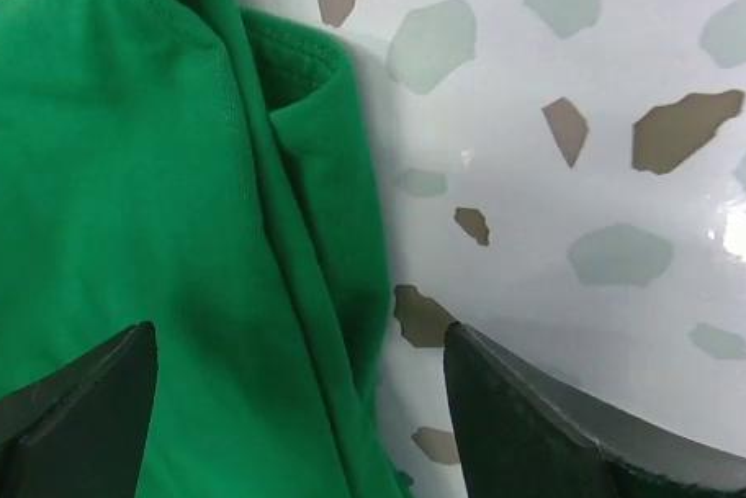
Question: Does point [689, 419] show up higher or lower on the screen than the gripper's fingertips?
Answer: Point [689, 419] is lower in the shot.

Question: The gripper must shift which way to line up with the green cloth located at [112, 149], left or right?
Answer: I'd say left.

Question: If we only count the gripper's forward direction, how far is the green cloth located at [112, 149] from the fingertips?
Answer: Around 4 cm forward.

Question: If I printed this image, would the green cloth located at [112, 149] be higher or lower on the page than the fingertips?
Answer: In the image, the green cloth located at [112, 149] appears higher than the fingertips.

